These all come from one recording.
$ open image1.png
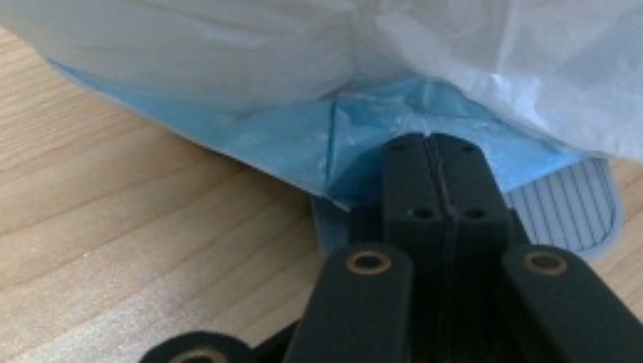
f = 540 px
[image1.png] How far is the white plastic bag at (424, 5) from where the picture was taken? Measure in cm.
Around 7.8 cm
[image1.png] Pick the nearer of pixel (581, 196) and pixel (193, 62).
Pixel (193, 62)
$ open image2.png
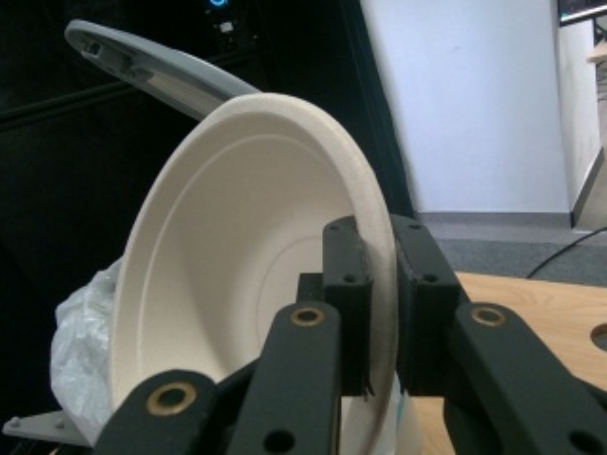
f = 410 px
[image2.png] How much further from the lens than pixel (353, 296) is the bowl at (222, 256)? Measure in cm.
Around 13.0 cm
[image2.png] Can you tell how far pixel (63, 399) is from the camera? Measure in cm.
Around 24.9 cm
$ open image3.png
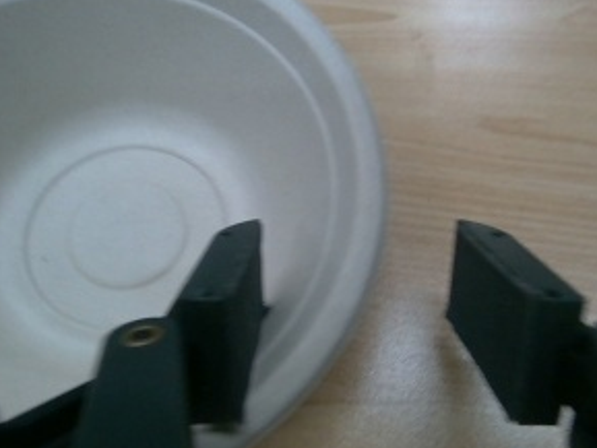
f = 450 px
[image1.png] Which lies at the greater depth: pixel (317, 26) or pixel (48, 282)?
Pixel (48, 282)
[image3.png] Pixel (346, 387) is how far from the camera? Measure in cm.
Around 11.4 cm
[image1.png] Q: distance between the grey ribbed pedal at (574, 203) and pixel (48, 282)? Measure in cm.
Around 11.6 cm
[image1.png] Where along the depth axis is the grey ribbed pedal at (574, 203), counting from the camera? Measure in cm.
Around 10.9 cm
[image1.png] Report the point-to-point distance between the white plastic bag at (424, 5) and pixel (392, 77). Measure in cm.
Around 1.4 cm
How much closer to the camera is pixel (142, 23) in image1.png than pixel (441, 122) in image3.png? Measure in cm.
7.2 cm
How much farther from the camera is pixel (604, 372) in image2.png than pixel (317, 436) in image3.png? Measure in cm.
25.8 cm
